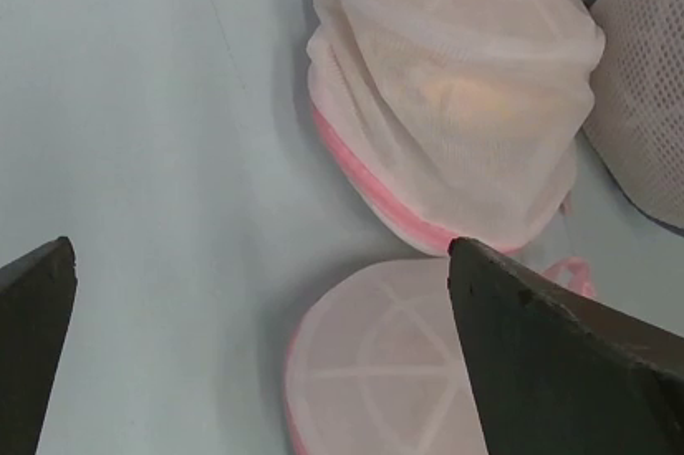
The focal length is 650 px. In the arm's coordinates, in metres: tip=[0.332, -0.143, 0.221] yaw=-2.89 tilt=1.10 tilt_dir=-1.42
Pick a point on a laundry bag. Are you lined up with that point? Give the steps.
Laundry bag: at (452, 48)
Spot straight below the gripper: (188, 293)
Gap right in the image: about 0.118 m
Gap up in the image: about 0.112 m
Image right, in the arm's axes = (cos(yaw), sin(yaw)) = (cos(-2.89), sin(-2.89)) = (-0.969, -0.249)
Image up, in the arm's axes = (-sin(yaw), cos(yaw)) = (0.249, -0.969)
Move = gap right * image right + gap up * image up = 0.118 * (-0.969, -0.249) + 0.112 * (0.249, -0.969) = (-0.086, -0.138) m
Goal = tip + move = (0.332, -0.143) + (-0.086, -0.138) = (0.246, -0.281) m
Distance to move = sqrt((-0.086)^2 + (-0.138)^2) = 0.163 m
Lined up (within 0.02 m)? 0.163 >= 0.02, so no
